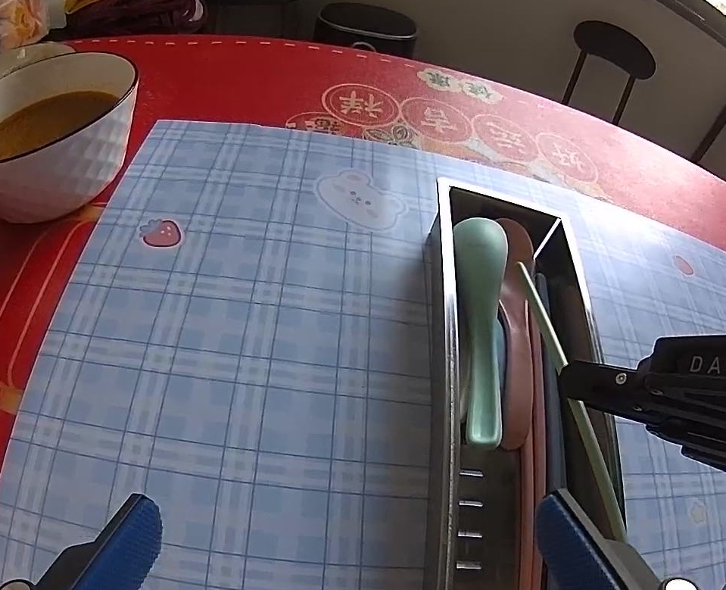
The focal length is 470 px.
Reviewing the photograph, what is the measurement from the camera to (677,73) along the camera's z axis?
1.066m

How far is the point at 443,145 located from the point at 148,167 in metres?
0.245

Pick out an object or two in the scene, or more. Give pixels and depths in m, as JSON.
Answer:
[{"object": "pale green chopstick", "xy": [545, 328], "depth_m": 0.261}, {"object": "stool", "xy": [613, 55], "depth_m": 1.005}, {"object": "steel utensil box", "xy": [445, 388], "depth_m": 0.200}, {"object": "green spoon", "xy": [480, 311], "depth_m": 0.242}]

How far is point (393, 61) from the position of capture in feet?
1.625

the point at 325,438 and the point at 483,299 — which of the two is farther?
the point at 483,299

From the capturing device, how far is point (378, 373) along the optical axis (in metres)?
0.243

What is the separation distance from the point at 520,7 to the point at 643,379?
120.5 cm

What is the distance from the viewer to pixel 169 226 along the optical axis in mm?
280

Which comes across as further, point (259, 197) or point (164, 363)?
point (259, 197)

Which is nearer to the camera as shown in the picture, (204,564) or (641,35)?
(204,564)

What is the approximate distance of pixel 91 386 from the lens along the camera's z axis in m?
0.205

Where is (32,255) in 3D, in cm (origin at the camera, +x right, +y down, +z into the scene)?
(-21.3, -3.4, 24.8)

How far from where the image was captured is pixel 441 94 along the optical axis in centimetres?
46.3

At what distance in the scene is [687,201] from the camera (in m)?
0.476

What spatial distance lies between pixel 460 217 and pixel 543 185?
145 millimetres

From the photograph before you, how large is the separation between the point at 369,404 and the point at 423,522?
0.215ft

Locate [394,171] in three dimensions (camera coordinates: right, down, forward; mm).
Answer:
(24, -96, 354)

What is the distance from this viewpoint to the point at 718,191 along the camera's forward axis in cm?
53.9
